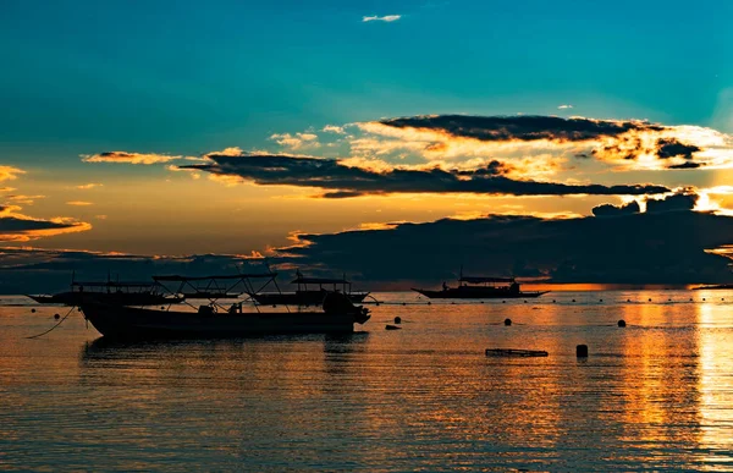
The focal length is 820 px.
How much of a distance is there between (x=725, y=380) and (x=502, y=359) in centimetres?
2131

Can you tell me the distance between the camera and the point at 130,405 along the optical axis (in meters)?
42.8

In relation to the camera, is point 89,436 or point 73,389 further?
point 73,389

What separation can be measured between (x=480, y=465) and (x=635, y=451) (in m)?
6.67

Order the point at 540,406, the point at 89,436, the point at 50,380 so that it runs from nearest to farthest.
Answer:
the point at 89,436 → the point at 540,406 → the point at 50,380

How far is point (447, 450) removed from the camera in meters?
31.7

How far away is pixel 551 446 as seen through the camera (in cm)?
3225

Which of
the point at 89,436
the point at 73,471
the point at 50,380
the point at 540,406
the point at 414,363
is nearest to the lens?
the point at 73,471

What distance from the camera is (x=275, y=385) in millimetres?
53219

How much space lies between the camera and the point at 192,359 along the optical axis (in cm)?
7294

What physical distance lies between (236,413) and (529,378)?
24.9 m

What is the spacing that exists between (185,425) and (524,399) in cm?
1970

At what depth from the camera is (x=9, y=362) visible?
6938cm

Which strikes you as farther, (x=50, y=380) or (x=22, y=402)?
(x=50, y=380)

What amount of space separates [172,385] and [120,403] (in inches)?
360

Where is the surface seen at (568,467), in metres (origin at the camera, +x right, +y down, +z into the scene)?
(7.07, 8.08, 28.67)

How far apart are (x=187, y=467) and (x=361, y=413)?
42.7ft

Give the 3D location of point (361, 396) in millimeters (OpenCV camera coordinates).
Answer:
(-314, 9145, 46844)

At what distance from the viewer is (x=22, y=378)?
56.0 meters

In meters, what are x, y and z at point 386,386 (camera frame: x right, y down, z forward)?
(1.26, 9.42, 51.41)

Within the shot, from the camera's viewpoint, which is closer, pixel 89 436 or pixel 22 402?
pixel 89 436

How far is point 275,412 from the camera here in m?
41.2

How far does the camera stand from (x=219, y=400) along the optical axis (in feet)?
150
